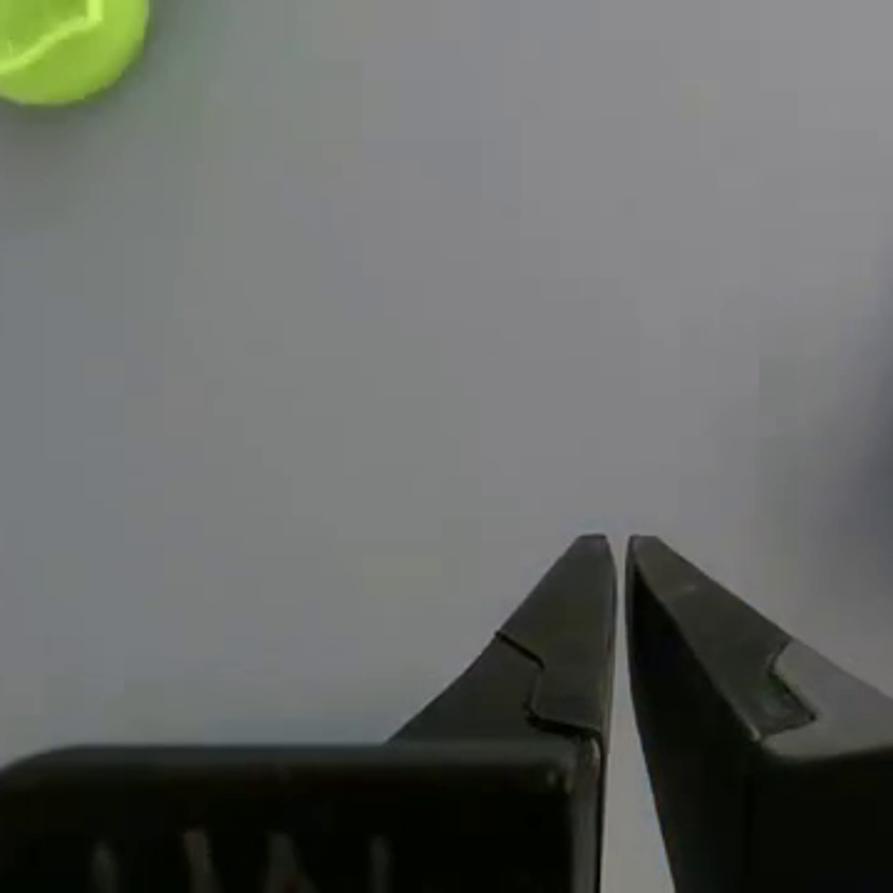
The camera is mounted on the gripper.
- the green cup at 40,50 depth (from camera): 0.205m
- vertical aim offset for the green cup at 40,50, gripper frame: Up: 0.079m
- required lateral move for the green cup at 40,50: Left
